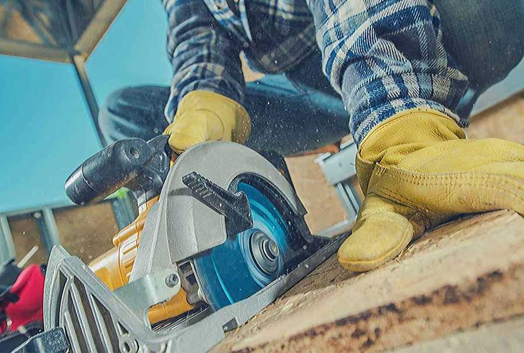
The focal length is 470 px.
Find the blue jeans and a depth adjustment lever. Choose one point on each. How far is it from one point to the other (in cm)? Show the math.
Blue jeans: at (266, 106), depth ≈ 96.6 cm
Depth adjustment lever: at (222, 202), depth ≈ 45.4 cm
Difference in the image plane ≈ 17.4 cm
Depth difference = 96.6 - 45.4 = 51.2 cm
Distance = √(difference in the image plane² + depth difference²) = √(17.4² + 51.2²) = 54.1 cm
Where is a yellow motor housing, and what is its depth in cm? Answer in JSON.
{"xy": [124, 263], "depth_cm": 46.8}
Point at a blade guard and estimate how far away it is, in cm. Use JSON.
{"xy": [193, 215], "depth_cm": 43.1}
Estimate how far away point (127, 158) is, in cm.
48.1
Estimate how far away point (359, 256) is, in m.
0.339
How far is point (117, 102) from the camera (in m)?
1.121
